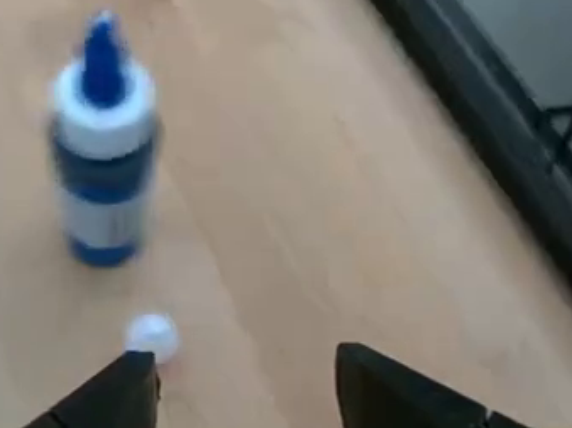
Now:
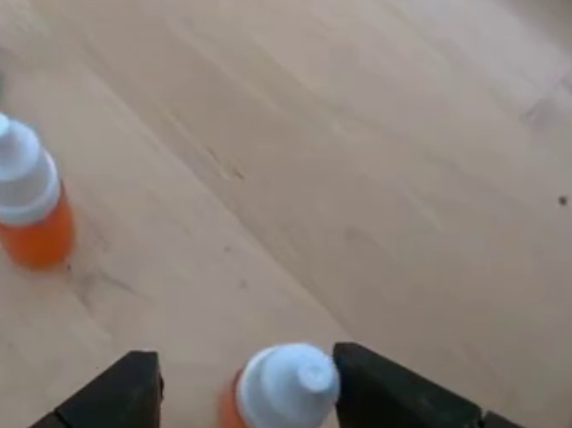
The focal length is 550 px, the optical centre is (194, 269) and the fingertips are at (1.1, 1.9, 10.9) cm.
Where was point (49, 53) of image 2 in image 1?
[183, 223]
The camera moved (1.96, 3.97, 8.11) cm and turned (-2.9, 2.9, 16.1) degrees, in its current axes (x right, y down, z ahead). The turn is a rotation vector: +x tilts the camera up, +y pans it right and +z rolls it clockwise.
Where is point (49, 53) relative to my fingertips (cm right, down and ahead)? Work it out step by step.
In image 1: (183, 223)
Lens distortion: small
With the camera's turn undone = (183, 223) rotated by (2.9, -2.9, -16.1) degrees = (139, 204)
Parallax in y = 204 - 53 = 151 px
Pixels from centre = 204 - 269 = -65 px
Depth = (focal length × move down - pixels from centre × move ahead) / parallax = (550 × 3.97 - (-65) × 8.11) / 151 = (2183.5 - (-527.15)) / 151 = 2710.65 / 151 = 18.0 cm
Right of the camera = (x - centre x) × depth / focal length = (49 - 194) × 18.0 / 550 = -4.7 cm
Down from the camera = (y - centre y) × depth / focal length = (53 - 269) × 18.0 / 550 = -7.1 cm
Offset = (right, down, depth) - fingertips = (-4.7, -7.1, 18.0) - (1.1, 1.9, 10.9) = (-5.8, -9.0, 7.1) cm
Between the fingers? no
